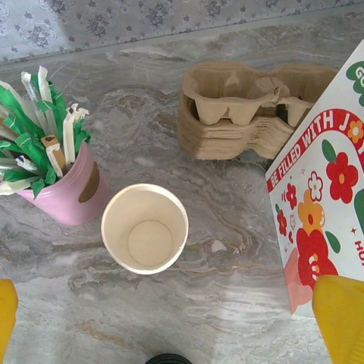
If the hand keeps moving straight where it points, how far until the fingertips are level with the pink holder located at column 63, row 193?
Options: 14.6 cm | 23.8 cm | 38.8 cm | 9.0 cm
23.8 cm

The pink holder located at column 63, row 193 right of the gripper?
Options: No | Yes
No

